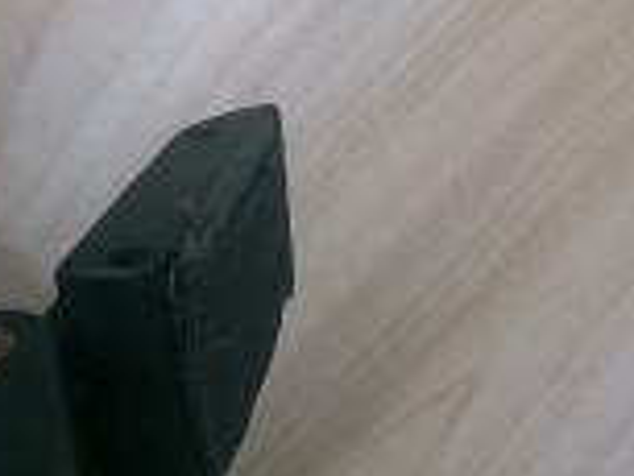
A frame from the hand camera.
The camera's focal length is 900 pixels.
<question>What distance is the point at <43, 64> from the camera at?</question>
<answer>21.6 centimetres</answer>
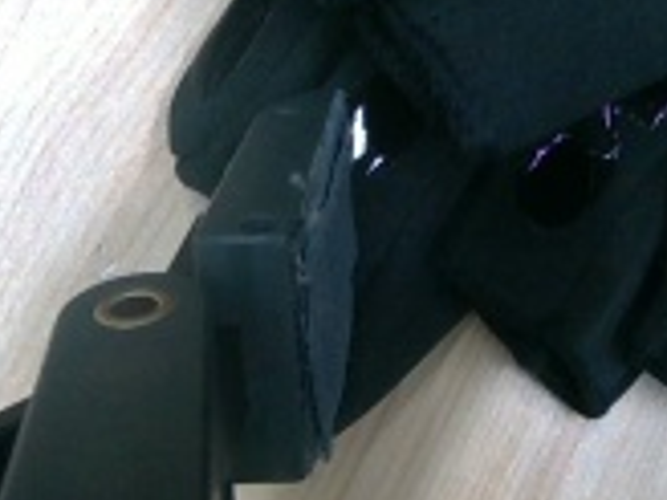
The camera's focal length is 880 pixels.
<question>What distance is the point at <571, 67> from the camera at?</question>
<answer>10.3 centimetres</answer>
